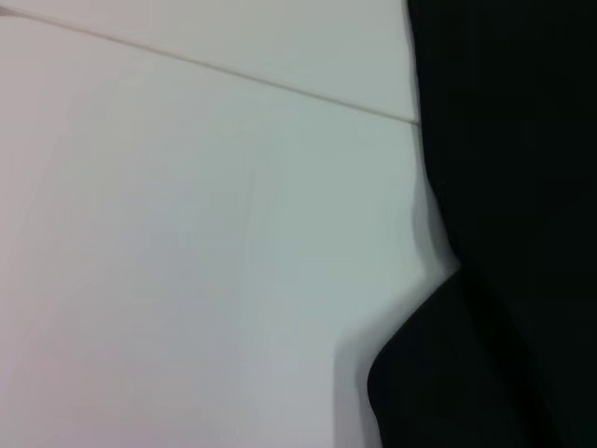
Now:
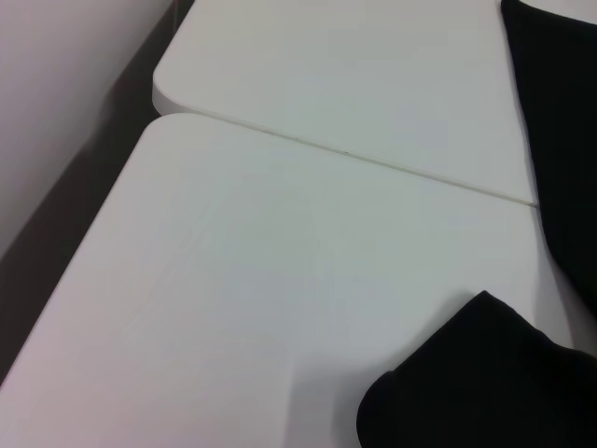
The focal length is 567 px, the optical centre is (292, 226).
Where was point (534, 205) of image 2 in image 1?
[414, 123]
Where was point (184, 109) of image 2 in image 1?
[13, 15]
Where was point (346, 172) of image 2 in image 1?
[212, 88]
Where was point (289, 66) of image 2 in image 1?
out of view
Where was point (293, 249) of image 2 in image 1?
[141, 175]
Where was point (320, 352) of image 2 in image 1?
[166, 288]
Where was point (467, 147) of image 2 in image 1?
[352, 62]
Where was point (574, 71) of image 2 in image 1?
out of view
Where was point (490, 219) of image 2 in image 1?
[371, 139]
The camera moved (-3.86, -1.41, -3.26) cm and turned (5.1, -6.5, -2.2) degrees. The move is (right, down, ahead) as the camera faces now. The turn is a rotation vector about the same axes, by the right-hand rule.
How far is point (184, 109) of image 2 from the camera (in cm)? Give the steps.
In image 1: (13, 15)
Lens distortion: small
With the camera's turn undone = (13, 15) rotated by (-5.1, 6.5, 2.2) degrees = (102, 70)
Parallax in x = 102 - 184 = -82 px
Pixels from centre = 102 - 292 = -190 px
Depth = (focal length * move right - pixels from centre * move ahead) / parallax = (567 * (-3.86) - (-190) * (-3.26)) / (-82) = (-2188.62 - 619.4) / (-82) = -2808.02 / (-82) = 34.2 cm
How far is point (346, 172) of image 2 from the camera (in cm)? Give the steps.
In image 1: (212, 88)
Lens distortion: small
With the camera's turn undone = (212, 88) rotated by (-5.1, 6.5, 2.2) degrees = (282, 140)
Parallax in x = 282 - 346 = -64 px
Pixels from centre = 282 - 292 = -10 px
Depth = (focal length * move right - pixels from centre * move ahead) / parallax = (567 * (-3.86) - (-10) * (-3.26)) / (-64) = (-2188.62 - 32.6) / (-64) = -2221.22 / (-64) = 34.7 cm
